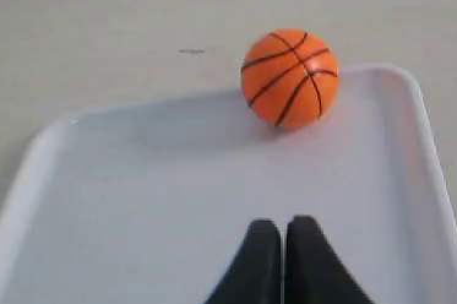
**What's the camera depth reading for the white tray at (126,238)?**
348 mm

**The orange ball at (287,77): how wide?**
61 mm

